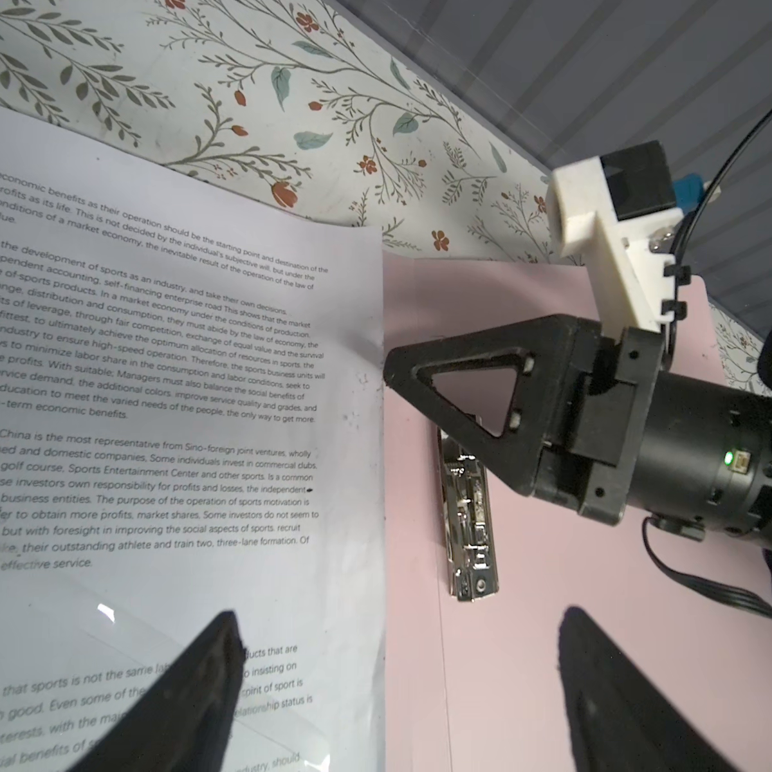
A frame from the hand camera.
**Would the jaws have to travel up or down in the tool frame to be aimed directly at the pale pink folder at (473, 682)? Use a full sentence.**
In the gripper frame, pointing straight at the pale pink folder at (473, 682) requires the gripper to move down.

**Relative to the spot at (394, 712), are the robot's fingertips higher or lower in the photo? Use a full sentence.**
The robot's fingertips are higher in the photo.

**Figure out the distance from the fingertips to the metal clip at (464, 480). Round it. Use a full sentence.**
The distance from the fingertips to the metal clip at (464, 480) is 0.16 metres.

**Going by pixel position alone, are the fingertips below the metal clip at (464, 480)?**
Yes.

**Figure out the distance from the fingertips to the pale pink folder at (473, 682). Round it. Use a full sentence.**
The distance from the fingertips to the pale pink folder at (473, 682) is 0.17 metres.

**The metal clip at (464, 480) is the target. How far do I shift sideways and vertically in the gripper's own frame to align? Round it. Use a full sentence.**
To line the gripper up with the metal clip at (464, 480) in its own frame, it should move 0.04 metres to the right and 0.07 metres down.

